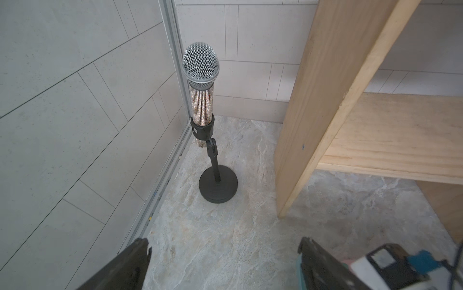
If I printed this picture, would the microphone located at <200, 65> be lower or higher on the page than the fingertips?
Higher

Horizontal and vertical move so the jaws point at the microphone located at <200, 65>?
Left: 3 cm, then up: 9 cm

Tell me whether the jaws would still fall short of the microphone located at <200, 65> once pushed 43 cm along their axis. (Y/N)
N

